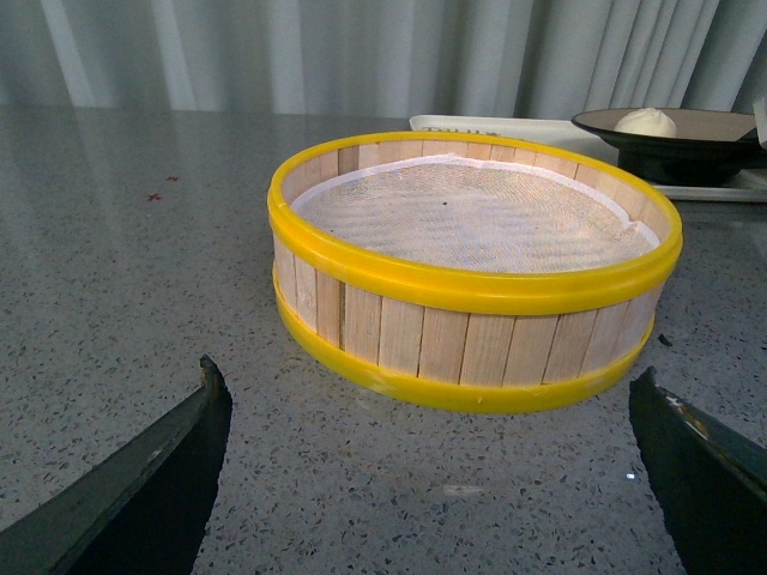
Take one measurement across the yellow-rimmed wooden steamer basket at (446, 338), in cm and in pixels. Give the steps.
Real size ~ 17.8 cm
Opposite edges: (274, 262), (663, 284)
Apparent size = sqrt((663 - 274)**2 + (284 - 262)**2) = 390 px
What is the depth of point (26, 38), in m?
0.652
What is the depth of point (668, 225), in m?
0.235
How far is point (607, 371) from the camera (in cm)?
21.3
